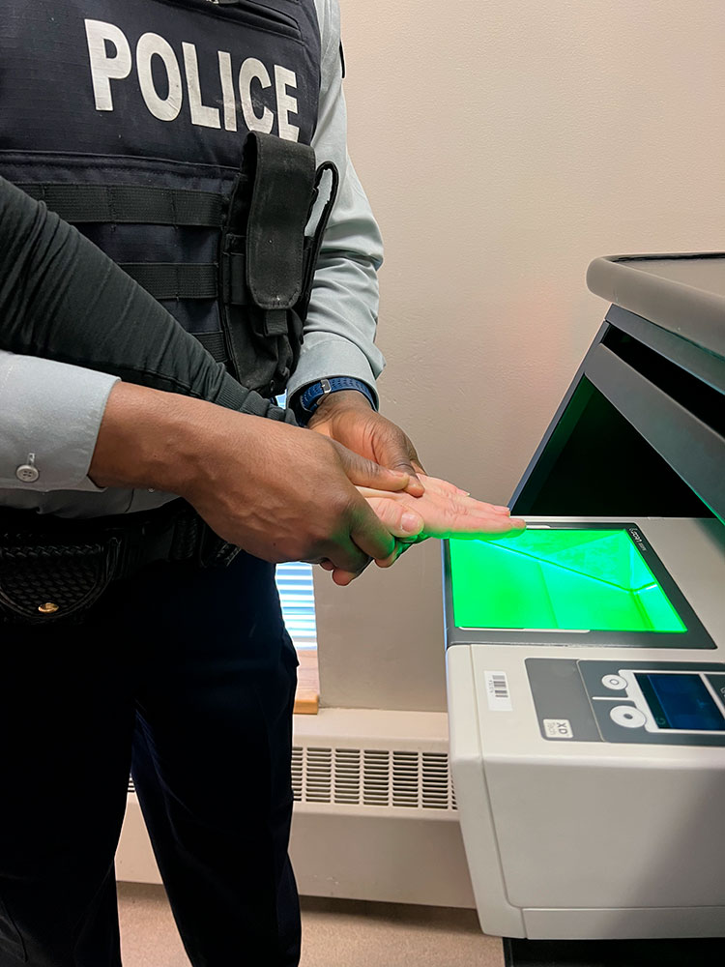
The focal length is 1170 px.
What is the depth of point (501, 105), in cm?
125.6
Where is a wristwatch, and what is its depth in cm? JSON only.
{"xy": [325, 390], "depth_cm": 108.1}
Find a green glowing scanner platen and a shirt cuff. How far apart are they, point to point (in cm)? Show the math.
Green glowing scanner platen: at (569, 587), depth ≈ 101.3 cm
Shirt cuff: at (331, 363), depth ≈ 109.0 cm
Gap in the image plane ≈ 29.0 cm
Depth gap = 109.0 - 101.3 = 7.7 cm
Total distance = sqrt(gap in the image plane^2 + depth gap^2) = sqrt(29.0^2 + 7.7^2) = 30.0 cm
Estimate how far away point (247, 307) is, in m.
1.02
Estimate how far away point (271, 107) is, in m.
1.01
